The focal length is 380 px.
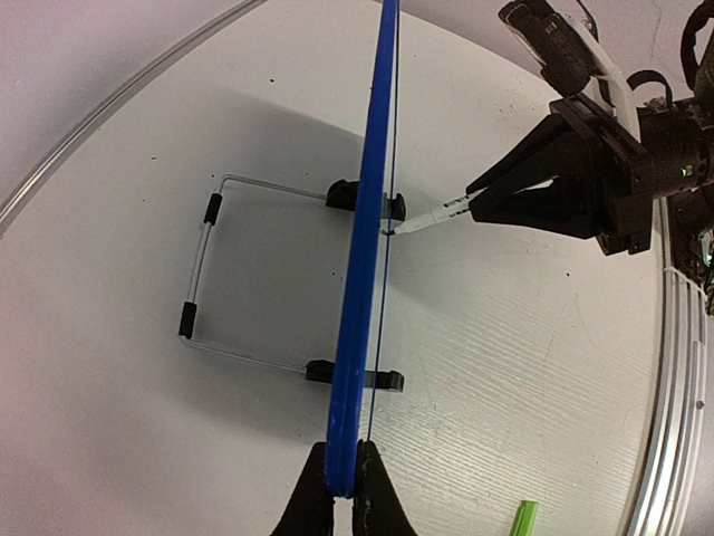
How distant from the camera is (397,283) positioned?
326 millimetres

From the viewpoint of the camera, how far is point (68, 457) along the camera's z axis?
0.216 meters

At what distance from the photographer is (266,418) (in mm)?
261

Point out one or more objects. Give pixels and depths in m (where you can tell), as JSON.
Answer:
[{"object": "green cap", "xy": [523, 520], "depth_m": 0.243}, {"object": "wire stand", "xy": [222, 268]}, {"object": "marker", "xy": [430, 220], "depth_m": 0.242}]

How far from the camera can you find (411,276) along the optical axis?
0.330 metres

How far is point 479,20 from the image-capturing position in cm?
52.8

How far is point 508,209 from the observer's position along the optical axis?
0.219 metres

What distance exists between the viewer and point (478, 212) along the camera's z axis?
0.738ft

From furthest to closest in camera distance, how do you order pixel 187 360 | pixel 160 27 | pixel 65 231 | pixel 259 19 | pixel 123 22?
pixel 259 19 → pixel 160 27 → pixel 123 22 → pixel 65 231 → pixel 187 360

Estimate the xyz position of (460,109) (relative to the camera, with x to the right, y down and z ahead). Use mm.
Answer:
(144, -193, 445)

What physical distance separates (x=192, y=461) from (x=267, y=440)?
0.196 ft

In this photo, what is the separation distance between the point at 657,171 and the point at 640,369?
0.898 ft

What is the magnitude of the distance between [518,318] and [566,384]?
3.22 inches

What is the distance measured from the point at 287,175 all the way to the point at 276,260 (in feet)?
0.298

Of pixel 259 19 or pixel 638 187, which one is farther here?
pixel 259 19

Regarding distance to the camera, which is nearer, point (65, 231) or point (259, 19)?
point (65, 231)

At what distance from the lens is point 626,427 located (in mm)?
293

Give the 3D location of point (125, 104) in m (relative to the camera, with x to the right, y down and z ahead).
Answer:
(-0.266, -0.188, 0.376)
